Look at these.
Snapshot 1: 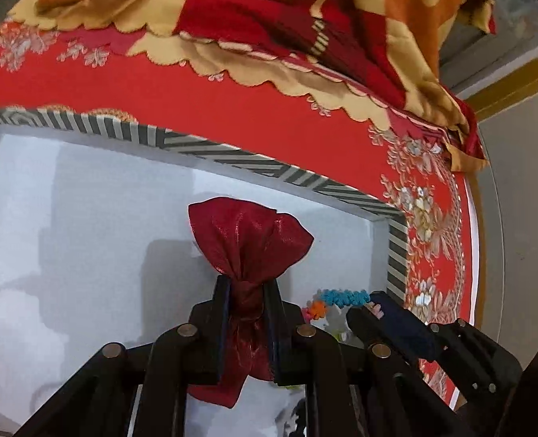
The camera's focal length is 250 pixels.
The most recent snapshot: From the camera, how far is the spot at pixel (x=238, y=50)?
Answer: About 0.183 m
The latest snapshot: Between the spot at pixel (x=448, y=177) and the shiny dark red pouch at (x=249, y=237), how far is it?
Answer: About 0.352 m
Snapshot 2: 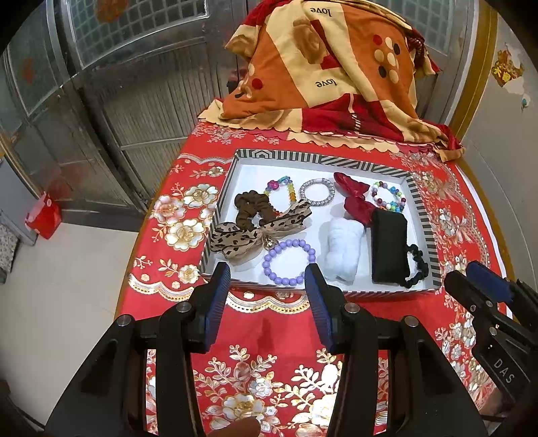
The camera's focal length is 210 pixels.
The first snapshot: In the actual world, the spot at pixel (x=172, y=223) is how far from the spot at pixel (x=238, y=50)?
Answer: About 0.164 m
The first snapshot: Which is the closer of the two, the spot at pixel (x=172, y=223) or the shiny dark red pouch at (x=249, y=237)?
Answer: The shiny dark red pouch at (x=249, y=237)
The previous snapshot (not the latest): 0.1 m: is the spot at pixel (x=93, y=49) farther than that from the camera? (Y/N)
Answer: Y
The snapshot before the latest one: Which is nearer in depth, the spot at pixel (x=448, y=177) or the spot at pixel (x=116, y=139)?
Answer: The spot at pixel (x=116, y=139)
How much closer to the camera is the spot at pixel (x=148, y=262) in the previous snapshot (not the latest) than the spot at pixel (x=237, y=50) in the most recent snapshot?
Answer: 0.329 m
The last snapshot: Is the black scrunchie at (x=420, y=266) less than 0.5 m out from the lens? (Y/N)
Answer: Y
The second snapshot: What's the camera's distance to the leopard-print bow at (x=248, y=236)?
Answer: About 0.265 m
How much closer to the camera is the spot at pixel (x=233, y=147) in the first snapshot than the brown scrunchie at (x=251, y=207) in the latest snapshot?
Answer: 0.173 m
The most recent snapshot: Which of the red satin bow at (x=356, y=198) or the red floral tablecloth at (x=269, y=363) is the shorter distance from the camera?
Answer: The red floral tablecloth
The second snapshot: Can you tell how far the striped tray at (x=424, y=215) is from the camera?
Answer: About 0.272 m
